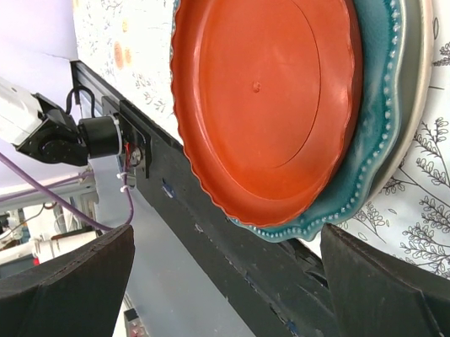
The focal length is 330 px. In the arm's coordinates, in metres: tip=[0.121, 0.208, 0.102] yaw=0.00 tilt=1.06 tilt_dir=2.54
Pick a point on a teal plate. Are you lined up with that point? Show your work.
Teal plate: at (378, 2)
Where the gripper would land if it went straight down: (301, 208)
Offset right in the image ≈ 0.025 m
Offset up in the image ≈ 0.094 m
Image right, in the arm's axes = (cos(yaw), sin(yaw)) = (cos(0.00), sin(0.00)) = (1.000, 0.000)
Image up, in the arm's axes = (-sin(yaw), cos(yaw)) = (0.000, 1.000)
Move = offset right × image right + offset up × image up = 0.025 × (1.000, 0.000) + 0.094 × (0.000, 1.000) = (0.025, 0.094) m
Goal = tip + move = (0.121, 0.208) + (0.025, 0.094) = (0.146, 0.302) m
Length of the move = √(0.025² + 0.094²) = 0.097 m
Lined up (within 0.02 m)? 0.097 ≥ 0.02, so no
